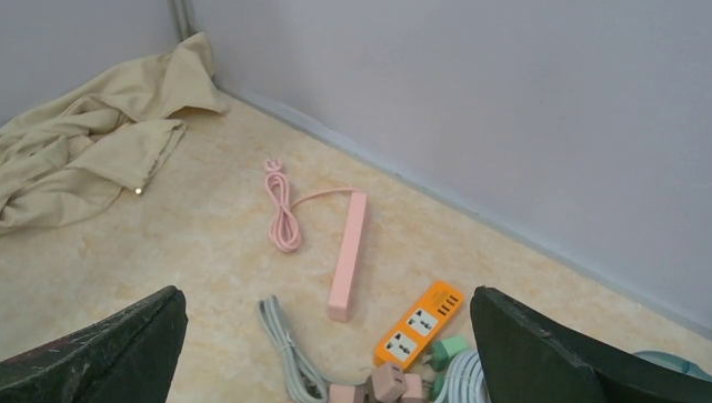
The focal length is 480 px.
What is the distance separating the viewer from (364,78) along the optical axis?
85.2 cm

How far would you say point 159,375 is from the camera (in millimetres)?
121

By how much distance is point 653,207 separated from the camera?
0.677 meters

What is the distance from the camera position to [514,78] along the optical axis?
0.690 m

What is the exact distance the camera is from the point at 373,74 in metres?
0.834

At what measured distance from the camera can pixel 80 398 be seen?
8.3cm

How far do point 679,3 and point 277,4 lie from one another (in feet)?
2.001

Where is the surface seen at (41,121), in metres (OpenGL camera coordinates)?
(-0.560, 0.142, -0.842)

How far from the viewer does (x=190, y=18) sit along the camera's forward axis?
1022mm

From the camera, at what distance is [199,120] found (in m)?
0.985

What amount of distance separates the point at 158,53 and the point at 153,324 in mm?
1037

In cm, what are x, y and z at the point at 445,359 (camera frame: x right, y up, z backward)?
(11.7, -20.5, -61.7)

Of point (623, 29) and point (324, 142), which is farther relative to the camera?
point (324, 142)

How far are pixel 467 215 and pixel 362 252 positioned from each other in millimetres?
203

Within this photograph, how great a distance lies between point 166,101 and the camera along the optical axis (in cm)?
97.2

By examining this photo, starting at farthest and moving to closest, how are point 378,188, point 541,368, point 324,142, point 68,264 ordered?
point 324,142, point 378,188, point 68,264, point 541,368

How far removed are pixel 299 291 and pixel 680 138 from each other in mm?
545

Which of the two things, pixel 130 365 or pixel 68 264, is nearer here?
pixel 130 365

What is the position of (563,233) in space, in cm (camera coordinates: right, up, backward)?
(33.9, -5.3, -78.9)

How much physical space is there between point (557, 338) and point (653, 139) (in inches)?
25.10

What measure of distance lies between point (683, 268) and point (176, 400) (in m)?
0.734

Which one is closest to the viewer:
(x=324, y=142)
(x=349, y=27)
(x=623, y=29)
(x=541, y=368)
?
(x=541, y=368)
